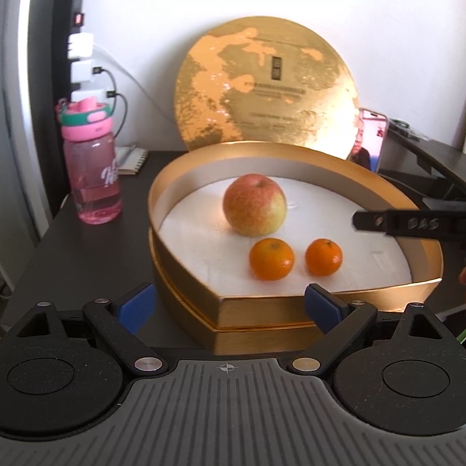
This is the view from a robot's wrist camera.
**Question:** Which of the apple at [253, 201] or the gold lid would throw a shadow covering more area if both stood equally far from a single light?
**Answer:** The gold lid

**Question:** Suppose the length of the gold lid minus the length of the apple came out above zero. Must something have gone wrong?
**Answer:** No

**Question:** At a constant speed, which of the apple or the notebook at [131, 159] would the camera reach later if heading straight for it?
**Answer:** The notebook

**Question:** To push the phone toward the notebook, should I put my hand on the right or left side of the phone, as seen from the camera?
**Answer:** Right

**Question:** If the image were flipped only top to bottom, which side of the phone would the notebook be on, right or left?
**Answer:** Left

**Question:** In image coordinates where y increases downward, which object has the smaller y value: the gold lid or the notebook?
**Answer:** The gold lid

